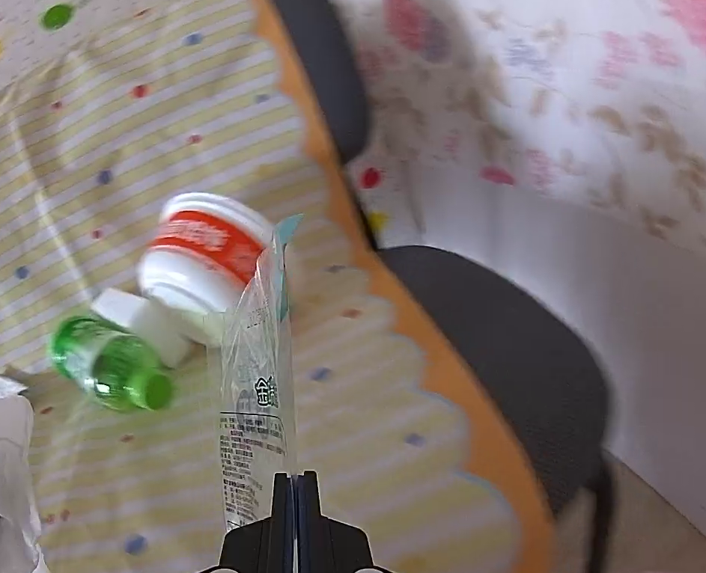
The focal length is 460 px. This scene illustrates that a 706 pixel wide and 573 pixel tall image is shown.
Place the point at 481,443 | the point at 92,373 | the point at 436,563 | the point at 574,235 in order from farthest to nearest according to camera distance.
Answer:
the point at 574,235, the point at 92,373, the point at 481,443, the point at 436,563

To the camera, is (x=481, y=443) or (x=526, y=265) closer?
(x=481, y=443)

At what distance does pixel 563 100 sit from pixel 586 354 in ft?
1.249

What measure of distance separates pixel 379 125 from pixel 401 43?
0.199 m

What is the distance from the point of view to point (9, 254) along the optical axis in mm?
401

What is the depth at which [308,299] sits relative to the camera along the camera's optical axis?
440mm

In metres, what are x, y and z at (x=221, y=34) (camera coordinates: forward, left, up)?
(0.424, 0.126, 0.274)

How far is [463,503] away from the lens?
0.208 metres

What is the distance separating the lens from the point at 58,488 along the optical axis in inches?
10.88

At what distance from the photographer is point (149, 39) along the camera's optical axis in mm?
416

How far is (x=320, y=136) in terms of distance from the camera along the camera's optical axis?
0.464m

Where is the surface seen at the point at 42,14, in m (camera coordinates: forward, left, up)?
(0.514, 0.453, 0.464)

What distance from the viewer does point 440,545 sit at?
0.640ft

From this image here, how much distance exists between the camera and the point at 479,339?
0.306 metres

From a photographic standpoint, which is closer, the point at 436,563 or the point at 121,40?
the point at 436,563

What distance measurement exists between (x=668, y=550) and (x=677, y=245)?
1.486 feet

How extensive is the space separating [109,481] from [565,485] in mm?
299
